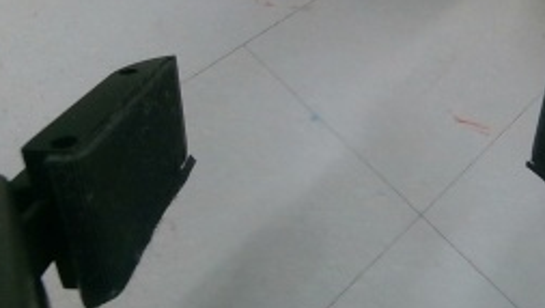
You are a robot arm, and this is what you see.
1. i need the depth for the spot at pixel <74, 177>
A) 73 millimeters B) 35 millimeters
A)
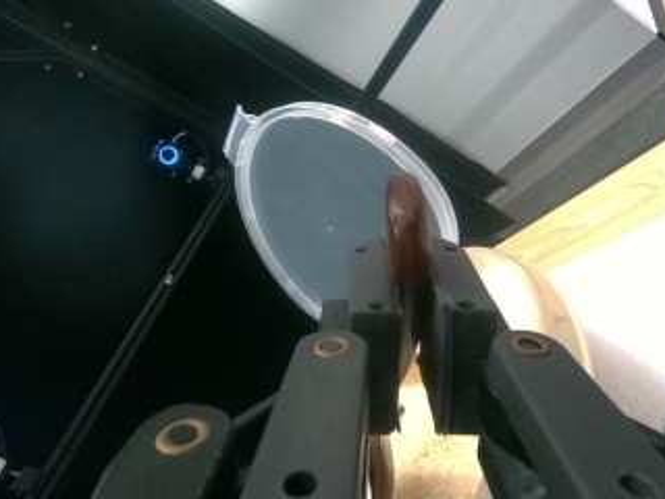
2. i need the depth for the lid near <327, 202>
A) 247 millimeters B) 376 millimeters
A)
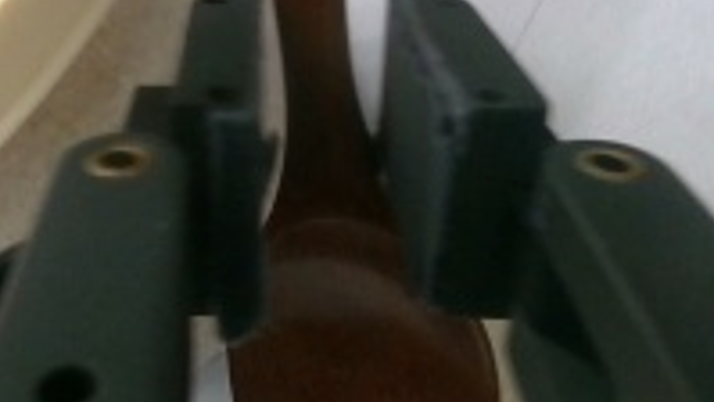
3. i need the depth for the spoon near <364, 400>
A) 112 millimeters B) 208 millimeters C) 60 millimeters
A)
